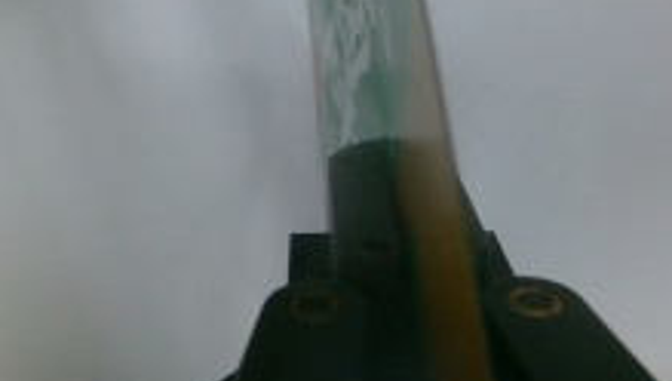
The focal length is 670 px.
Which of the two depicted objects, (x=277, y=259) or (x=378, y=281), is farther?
(x=277, y=259)

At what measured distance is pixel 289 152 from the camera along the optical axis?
0.298 m

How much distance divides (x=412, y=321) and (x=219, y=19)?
24.6cm

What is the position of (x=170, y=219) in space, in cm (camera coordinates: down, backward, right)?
(1.3, -29.9, -7.4)

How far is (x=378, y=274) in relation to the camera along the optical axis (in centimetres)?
8.6

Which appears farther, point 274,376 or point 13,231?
point 13,231

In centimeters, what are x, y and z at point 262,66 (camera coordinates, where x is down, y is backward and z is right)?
(-5.7, -30.1, -3.4)

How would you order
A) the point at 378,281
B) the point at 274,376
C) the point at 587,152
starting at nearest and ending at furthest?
the point at 274,376 < the point at 378,281 < the point at 587,152

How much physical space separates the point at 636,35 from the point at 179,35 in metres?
0.206

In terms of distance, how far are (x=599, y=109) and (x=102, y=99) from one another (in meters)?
0.224

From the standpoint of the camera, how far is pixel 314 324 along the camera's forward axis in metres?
0.073

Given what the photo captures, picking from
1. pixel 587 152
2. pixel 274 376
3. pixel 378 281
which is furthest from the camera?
pixel 587 152

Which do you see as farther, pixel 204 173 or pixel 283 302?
pixel 204 173

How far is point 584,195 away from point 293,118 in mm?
132

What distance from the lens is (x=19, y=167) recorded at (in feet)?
0.998

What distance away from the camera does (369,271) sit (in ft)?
0.282

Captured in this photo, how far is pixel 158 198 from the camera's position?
0.985 ft

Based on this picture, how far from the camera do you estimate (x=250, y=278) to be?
296 mm

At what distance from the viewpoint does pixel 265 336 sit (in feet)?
0.232

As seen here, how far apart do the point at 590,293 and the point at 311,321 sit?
0.801 ft

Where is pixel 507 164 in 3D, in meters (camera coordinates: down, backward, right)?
(-0.012, -0.294, 0.075)

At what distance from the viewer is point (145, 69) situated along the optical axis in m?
0.304

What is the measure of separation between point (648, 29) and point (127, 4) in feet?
0.779
